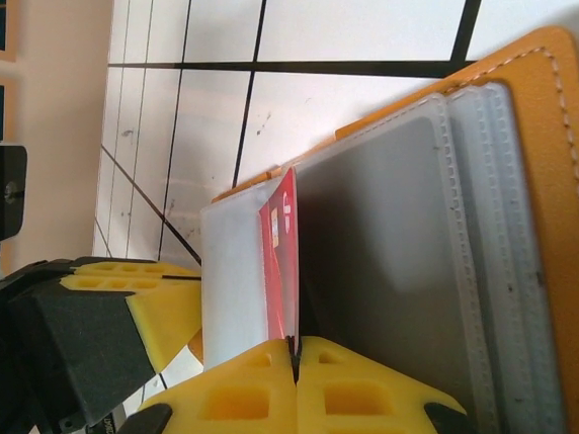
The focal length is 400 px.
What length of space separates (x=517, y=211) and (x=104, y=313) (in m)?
0.147

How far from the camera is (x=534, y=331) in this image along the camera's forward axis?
0.224 ft

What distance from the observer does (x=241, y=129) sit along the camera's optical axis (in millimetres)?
175

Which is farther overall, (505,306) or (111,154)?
(111,154)

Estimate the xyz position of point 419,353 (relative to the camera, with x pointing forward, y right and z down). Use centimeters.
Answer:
(8.3, 2.7, 2.8)

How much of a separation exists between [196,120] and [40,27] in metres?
0.431

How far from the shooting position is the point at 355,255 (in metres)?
0.100

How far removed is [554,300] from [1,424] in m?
0.184

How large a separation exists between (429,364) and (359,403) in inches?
0.74

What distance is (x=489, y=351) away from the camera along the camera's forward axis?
7.2 cm

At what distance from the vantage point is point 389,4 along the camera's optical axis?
10.4 centimetres

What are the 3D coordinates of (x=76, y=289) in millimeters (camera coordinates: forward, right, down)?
(161, -86, 30)

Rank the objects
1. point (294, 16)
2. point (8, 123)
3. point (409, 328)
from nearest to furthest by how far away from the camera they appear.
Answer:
1. point (409, 328)
2. point (294, 16)
3. point (8, 123)

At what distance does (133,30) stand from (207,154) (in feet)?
0.792

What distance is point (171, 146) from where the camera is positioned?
0.854 feet

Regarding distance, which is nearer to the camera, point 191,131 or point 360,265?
point 360,265

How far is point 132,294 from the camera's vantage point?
0.524 feet

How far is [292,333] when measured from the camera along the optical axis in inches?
3.40

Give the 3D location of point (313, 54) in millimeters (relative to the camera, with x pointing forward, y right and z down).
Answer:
(132, 8, -54)

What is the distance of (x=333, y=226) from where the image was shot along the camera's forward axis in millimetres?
107

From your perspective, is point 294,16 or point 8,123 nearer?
point 294,16

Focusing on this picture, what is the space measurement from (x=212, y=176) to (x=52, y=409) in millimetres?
122

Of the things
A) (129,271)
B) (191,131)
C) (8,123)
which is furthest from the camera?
(8,123)
